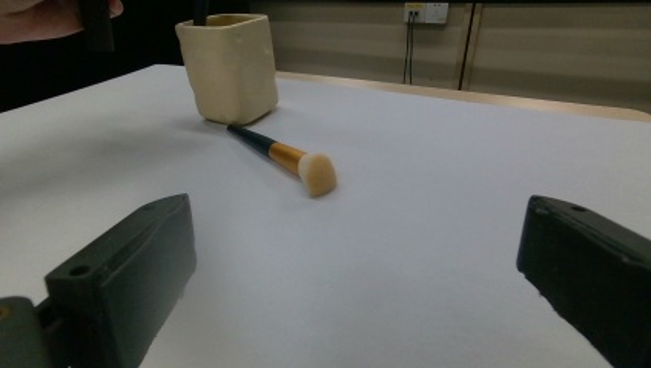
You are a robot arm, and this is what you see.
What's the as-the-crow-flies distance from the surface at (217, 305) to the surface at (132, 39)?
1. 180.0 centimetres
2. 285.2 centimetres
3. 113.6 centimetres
3.
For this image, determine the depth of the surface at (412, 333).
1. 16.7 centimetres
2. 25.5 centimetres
1.
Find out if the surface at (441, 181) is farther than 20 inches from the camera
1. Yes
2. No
2.
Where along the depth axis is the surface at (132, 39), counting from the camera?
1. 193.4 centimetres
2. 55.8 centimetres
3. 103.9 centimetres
3.
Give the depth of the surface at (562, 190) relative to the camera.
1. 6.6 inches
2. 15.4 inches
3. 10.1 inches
3.
